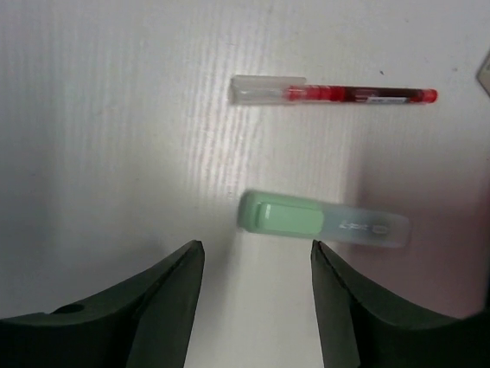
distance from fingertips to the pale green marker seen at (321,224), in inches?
approx. 2.7 in
